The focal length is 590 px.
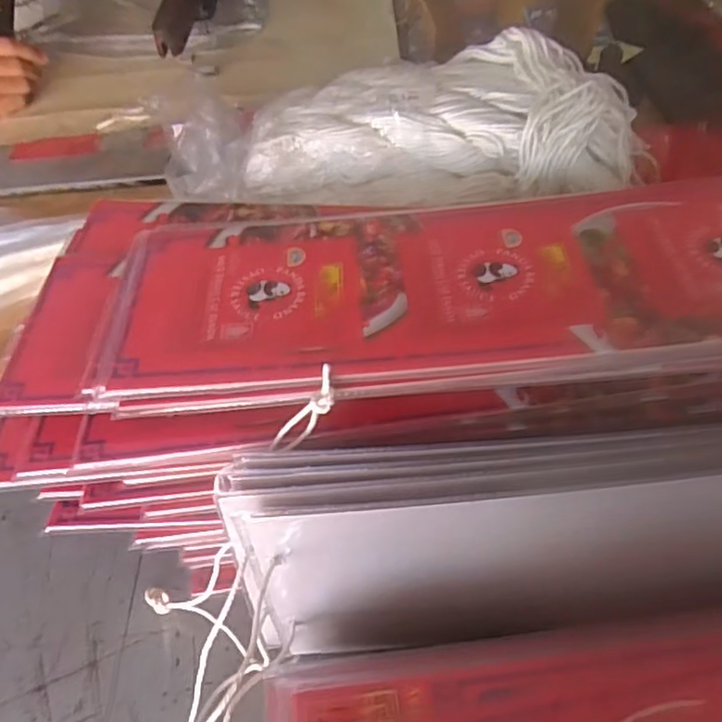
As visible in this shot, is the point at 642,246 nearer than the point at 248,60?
Yes

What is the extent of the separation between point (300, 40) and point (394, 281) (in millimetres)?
588

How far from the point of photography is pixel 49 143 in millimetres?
631

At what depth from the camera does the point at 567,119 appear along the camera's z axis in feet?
1.134

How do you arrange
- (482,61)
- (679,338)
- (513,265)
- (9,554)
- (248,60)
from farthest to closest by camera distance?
1. (248,60)
2. (482,61)
3. (9,554)
4. (513,265)
5. (679,338)

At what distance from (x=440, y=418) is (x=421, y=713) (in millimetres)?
122

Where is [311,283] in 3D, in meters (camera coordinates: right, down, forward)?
(-0.024, -0.037, 0.283)

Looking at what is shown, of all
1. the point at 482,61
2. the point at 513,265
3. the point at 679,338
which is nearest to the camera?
the point at 679,338

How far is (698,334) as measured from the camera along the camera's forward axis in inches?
9.74

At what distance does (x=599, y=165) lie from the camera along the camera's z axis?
0.361 meters

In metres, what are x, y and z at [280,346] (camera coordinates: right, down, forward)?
(-0.035, -0.006, 0.259)

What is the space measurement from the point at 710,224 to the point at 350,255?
0.175m

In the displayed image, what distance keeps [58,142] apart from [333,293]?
510 mm

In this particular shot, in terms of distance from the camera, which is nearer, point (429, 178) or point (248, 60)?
point (429, 178)

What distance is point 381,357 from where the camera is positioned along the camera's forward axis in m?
0.255

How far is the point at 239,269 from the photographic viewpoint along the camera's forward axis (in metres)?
0.292

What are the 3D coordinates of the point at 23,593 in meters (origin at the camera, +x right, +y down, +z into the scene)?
(-0.190, 0.131, 0.335)

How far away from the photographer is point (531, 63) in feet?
1.243

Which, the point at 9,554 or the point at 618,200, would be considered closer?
the point at 618,200

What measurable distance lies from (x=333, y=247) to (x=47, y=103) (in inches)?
22.37

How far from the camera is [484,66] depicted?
1.292 feet

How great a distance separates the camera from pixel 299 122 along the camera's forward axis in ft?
1.282

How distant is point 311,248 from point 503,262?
0.095 meters
